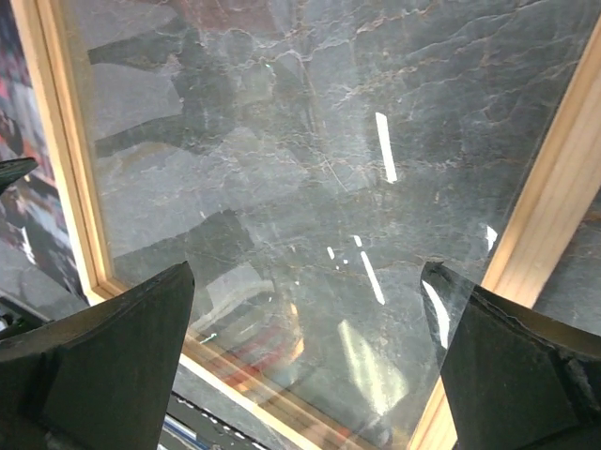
1. how much further is pixel (259,161) than pixel (349,73) from the cam
Round it.
0.05 m
2. how much further is pixel (0,103) than pixel (69,402) from the cam
Round it.
0.29 m
3. how much further is pixel (157,210) than pixel (155,77) from the cam
Round it.
0.06 m
